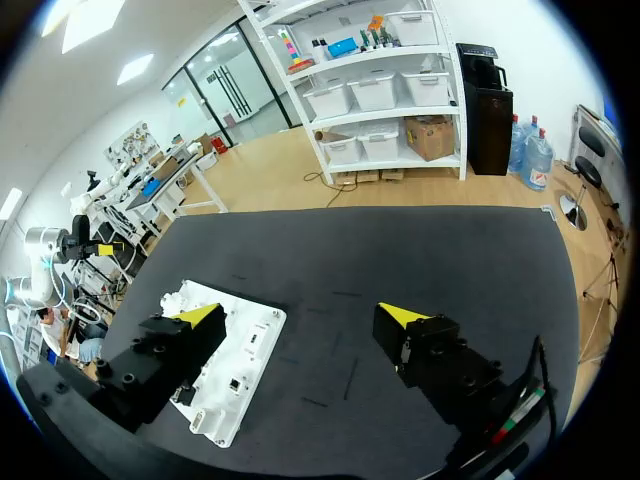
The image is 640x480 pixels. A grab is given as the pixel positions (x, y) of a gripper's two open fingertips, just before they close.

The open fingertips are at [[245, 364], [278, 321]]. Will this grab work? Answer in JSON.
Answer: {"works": true}

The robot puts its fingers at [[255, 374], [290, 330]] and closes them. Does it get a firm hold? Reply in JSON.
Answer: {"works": false, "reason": "slips"}

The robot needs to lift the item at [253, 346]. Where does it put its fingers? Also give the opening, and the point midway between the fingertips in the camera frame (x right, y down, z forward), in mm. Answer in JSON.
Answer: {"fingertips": [[247, 330], [272, 352]], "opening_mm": 61, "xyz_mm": [-72, 156, 275]}

